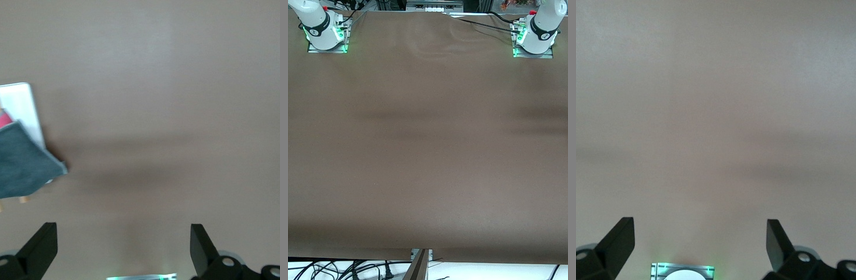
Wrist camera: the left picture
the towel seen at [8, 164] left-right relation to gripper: Left
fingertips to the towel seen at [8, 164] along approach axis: 262 millimetres
